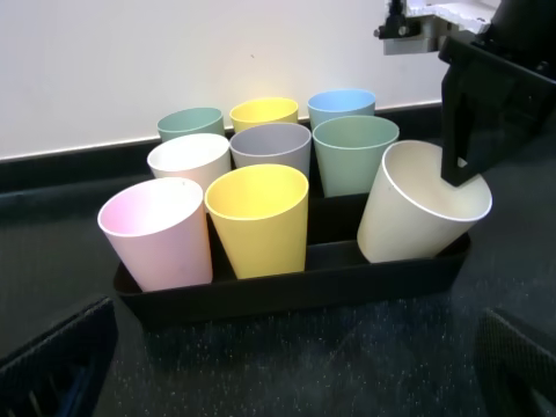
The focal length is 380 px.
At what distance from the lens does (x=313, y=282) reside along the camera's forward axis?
0.860 ft

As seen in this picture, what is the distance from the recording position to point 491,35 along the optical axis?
207mm

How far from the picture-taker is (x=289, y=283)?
10.24 inches

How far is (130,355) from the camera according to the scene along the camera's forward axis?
26.8 centimetres

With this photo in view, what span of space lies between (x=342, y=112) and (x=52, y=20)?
13.34 inches

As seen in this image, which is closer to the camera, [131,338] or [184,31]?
[131,338]

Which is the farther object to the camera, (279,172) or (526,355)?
(279,172)

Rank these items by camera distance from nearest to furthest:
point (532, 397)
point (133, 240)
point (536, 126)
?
1. point (532, 397)
2. point (536, 126)
3. point (133, 240)

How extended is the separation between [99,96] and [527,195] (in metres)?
0.49

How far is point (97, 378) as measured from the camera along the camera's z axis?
95 millimetres

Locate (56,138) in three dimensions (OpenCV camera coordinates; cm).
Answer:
(-28.9, -9.1, 48.3)

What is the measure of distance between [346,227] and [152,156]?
193 millimetres

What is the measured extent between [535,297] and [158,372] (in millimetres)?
274

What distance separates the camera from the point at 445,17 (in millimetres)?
236

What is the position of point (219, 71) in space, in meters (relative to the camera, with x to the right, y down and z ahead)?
(-0.070, -0.165, 0.451)

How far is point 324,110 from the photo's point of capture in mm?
385

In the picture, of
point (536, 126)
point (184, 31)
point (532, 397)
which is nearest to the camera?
point (532, 397)

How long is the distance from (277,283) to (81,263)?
0.22 metres

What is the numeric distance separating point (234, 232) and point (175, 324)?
3.71 inches

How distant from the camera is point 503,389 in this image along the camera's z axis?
3.05 inches

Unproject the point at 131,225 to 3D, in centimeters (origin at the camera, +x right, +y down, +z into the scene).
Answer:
(-10.8, 1.2, 27.6)

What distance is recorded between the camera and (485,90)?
0.674 ft
